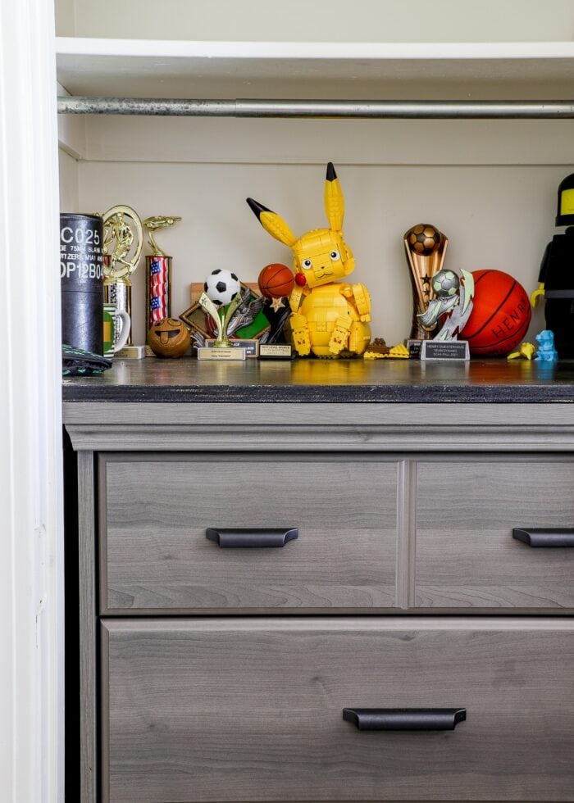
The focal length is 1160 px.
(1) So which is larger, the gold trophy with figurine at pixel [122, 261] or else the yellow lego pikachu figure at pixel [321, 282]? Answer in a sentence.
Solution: The yellow lego pikachu figure comes out bigger.
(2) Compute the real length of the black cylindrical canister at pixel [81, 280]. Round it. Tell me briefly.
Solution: Around 0.2 meters, longest side.
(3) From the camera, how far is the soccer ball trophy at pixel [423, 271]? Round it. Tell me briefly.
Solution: 2.1 meters.
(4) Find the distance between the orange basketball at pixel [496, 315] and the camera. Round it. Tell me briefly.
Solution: Maybe 2.0 meters.
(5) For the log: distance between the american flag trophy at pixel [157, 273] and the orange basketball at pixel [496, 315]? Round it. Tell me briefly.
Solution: Roughly 0.6 meters in a straight line.
